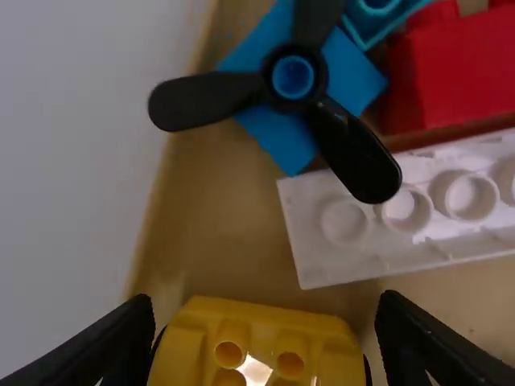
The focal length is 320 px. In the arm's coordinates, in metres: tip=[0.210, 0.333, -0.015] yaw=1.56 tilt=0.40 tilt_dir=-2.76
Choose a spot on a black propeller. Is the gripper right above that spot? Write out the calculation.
Black propeller: pixel (293, 76)
Where the gripper would land: (266, 309)
Error right in the picture: about 0.009 m
Error up in the picture: about 0.063 m
Picture right, in the arm's axes = (cos(yaw), sin(yaw)) = (cos(1.56), sin(1.56)) = (0.011, 1.000)
Picture up, in the arm's axes = (-sin(yaw), cos(yaw)) = (-1.000, 0.011)
Move = error right * picture right + error up * picture up = 0.009 * (0.011, 1.000) + 0.063 * (-1.000, 0.011) = (-0.063, 0.010) m
New position = tip + move = (0.210, 0.333) + (-0.063, 0.010) = (0.147, 0.343) m
Distance to move = sqrt((-0.063)^2 + 0.010^2) = 0.064 m
Lined up (within 0.02 m)? 0.064 >= 0.02, so no
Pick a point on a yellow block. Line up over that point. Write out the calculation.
Yellow block: pixel (261, 346)
Where the gripper would land: (266, 309)
Error right in the picture: about 0.001 m
Error up in the picture: about -0.005 m
Picture right, in the arm's axes = (cos(yaw), sin(yaw)) = (cos(1.56), sin(1.56)) = (0.011, 1.000)
Picture up, in the arm's axes = (-sin(yaw), cos(yaw)) = (-1.000, 0.011)
Move = error right * picture right + error up * picture up = 0.001 * (0.011, 1.000) + (-0.005) * (-1.000, 0.011) = (0.005, 0.001) m
New position = tip + move = (0.210, 0.333) + (0.005, 0.001) = (0.215, 0.334) m
Distance to move = sqrt(0.005^2 + 0.001^2) = 0.005 m
Lined up already (within 0.02 m)? 0.005 < 0.02, so yes
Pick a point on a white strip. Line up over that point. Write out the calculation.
White strip: pixel (402, 213)
Where the gripper would land: (266, 309)
Error right in the picture: about 0.038 m
Error up in the picture: about 0.030 m
Picture right, in the arm's axes = (cos(yaw), sin(yaw)) = (cos(1.56), sin(1.56)) = (0.011, 1.000)
Picture up, in the arm's axes = (-sin(yaw), cos(yaw)) = (-1.000, 0.011)
Move = error right * picture right + error up * picture up = 0.038 * (0.011, 1.000) + 0.030 * (-1.000, 0.011) = (-0.030, 0.038) m
New position = tip + move = (0.210, 0.333) + (-0.030, 0.038) = (0.180, 0.371) m
Distance to move = sqrt((-0.030)^2 + 0.038^2) = 0.048 m
Lined up already (within 0.02 m)? 0.048 >= 0.02, so no
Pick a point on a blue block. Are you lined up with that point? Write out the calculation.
Blue block: pixel (273, 137)
Where the gripper would land: (266, 309)
Error right in the picture: about 0.004 m
Error up in the picture: about 0.050 m
Picture right, in the arm's axes = (cos(yaw), sin(yaw)) = (cos(1.56), sin(1.56)) = (0.011, 1.000)
Picture up, in the arm's axes = (-sin(yaw), cos(yaw)) = (-1.000, 0.011)
Move = error right * picture right + error up * picture up = 0.004 * (0.011, 1.000) + 0.050 * (-1.000, 0.011) = (-0.050, 0.005) m
New position = tip + move = (0.210, 0.333) + (-0.050, 0.005) = (0.160, 0.338) m
Distance to move = sqrt((-0.050)^2 + 0.005^2) = 0.050 m
Lined up (within 0.02 m)? 0.050 >= 0.02, so no
